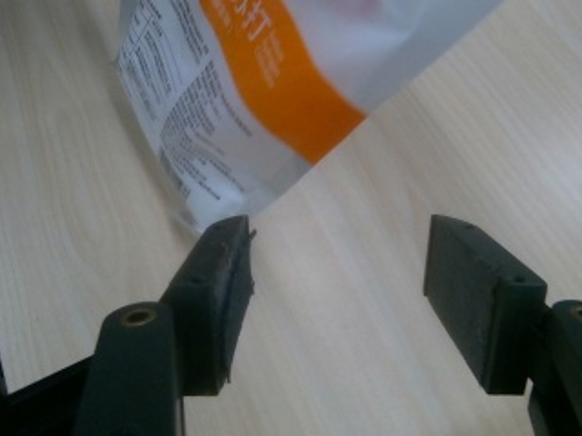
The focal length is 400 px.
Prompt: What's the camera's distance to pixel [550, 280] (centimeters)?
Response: 25.5 centimeters

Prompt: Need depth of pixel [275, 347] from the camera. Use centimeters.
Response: 22.7 centimeters

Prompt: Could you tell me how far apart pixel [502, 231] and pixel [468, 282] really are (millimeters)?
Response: 216 millimeters

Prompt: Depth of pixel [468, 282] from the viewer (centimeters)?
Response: 8.0 centimeters

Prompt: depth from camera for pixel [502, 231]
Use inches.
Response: 10.5 inches

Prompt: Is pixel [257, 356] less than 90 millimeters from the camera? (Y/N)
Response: N

